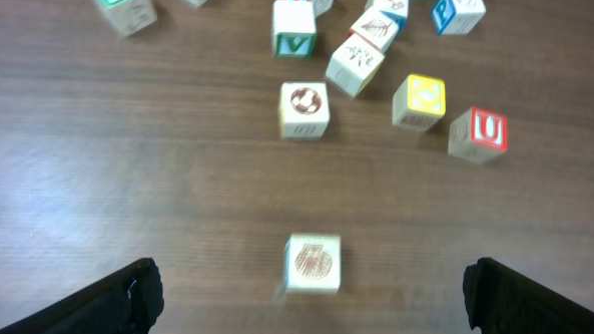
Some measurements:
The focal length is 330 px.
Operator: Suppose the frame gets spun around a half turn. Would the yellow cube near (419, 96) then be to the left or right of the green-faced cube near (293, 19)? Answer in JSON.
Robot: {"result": "left"}
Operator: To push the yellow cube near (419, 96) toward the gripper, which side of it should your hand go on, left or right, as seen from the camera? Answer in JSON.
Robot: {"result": "right"}
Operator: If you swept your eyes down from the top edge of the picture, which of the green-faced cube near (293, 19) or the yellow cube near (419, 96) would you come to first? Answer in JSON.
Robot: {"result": "the green-faced cube"}
